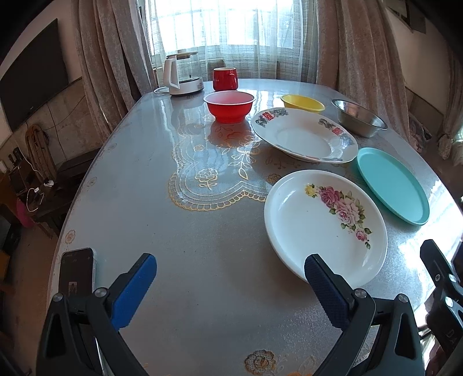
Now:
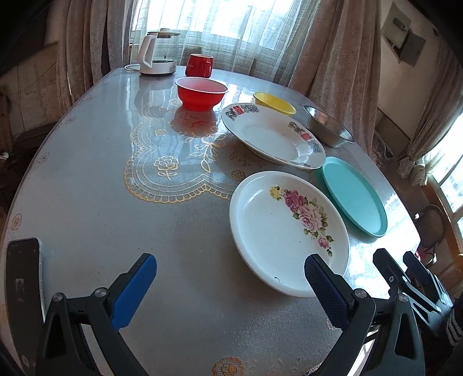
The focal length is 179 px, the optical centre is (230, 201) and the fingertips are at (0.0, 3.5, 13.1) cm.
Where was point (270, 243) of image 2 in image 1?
[307, 240]
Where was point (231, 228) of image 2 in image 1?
[266, 228]
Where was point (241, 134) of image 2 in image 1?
[273, 139]
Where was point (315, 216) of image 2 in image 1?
[352, 209]
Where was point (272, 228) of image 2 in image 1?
[309, 225]
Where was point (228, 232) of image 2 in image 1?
[265, 232]
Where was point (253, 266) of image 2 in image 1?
[289, 262]
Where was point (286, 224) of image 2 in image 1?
[323, 220]
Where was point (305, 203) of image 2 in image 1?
[341, 197]
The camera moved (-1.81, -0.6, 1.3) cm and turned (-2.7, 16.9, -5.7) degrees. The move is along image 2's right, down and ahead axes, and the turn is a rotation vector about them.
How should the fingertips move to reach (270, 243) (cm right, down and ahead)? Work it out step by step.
Match in image 1: (307, 240)
Lens distortion: too large to triangulate
Depth ≈ 17.6 cm
Right of the camera ≈ 4.1 cm
Down from the camera ≈ 4.3 cm
Offset = (right, down, depth) - fingertips = (4.1, 4.3, 17.6) - (0.0, 3.5, 13.1) = (4.1, 0.8, 4.5) cm
Between the fingers? no
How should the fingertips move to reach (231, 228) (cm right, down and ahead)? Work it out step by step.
Match in image 1: (266, 228)
Lens distortion: small
Without the rotation = (266, 228) rotated by (2.7, -16.9, 5.7) degrees = (210, 220)
Shift in x = 210 - 231 = -21 px
Pixels from centre = 210 - 230 = -20 px
Depth = (focal length · move right - pixels from centre · move ahead) / shift = (179 · (-1.81) - (-20) · 1.3) / (-21) = (-323.99 - (-26)) / (-21) = -297.99 / (-21) = 14.2 cm
Right of the camera = (x - centre x) · depth / focal length = (231 - 230) · 14.2 / 179 = 0.1 cm
Down from the camera = (y - centre y) · depth / focal length = (228 - 201) · 14.2 / 179 = 2.1 cm
Offset = (right, down, depth) - fingertips = (0.1, 2.1, 14.2) - (0.0, 3.5, 13.1) = (0.1, -1.4, 1.1) cm
Between the fingers? maybe
